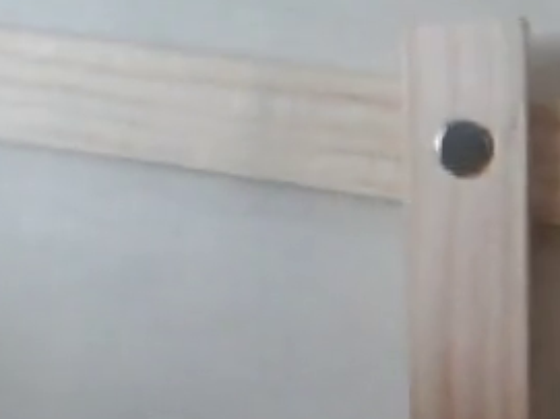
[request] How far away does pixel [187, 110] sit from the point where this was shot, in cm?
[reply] Approximately 16.3 cm.
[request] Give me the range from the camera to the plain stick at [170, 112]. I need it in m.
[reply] I'd say 0.163 m.
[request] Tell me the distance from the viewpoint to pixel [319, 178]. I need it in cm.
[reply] Depth: 15.3 cm.
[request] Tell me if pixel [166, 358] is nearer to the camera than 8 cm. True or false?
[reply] false
